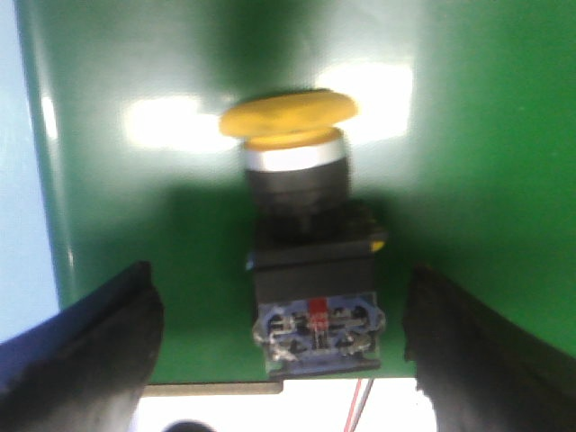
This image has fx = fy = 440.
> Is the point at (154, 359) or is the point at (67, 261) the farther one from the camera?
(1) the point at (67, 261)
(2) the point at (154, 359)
1
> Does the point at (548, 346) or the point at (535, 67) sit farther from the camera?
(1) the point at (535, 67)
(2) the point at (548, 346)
1
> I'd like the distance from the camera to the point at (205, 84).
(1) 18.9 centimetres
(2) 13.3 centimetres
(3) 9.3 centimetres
2
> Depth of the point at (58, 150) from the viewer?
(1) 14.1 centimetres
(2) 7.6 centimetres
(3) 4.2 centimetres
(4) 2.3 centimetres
1
